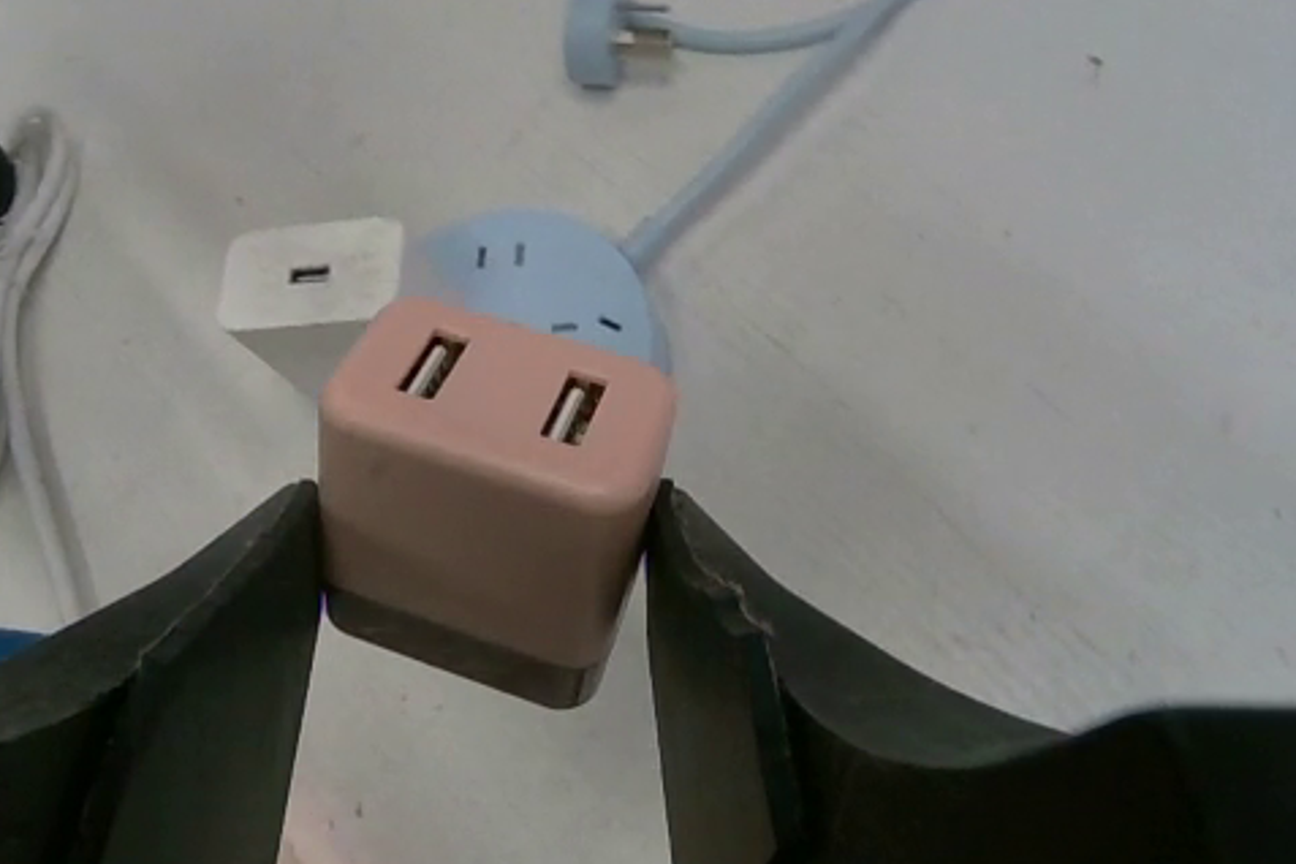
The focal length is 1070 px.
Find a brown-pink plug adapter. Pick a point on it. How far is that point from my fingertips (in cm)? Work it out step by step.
Where the fingertips would meet: at (485, 512), depth ≈ 14.9 cm
Brown-pink plug adapter: at (490, 446), depth ≈ 11.9 cm
Forward = object depth − fingertip depth = 11.9 − 14.9 = -3.0 cm
Right of the fingertips ≈ 0.2 cm
Down from the fingertips ≈ -1.1 cm
Straight-line distance = √(forward² + right² + down²) = √((-3.0)² + 0.2² + (-1.1)²) = 3.2 cm
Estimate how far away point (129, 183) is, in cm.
44.2
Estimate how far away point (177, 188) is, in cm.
43.3
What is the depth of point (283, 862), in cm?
31.6
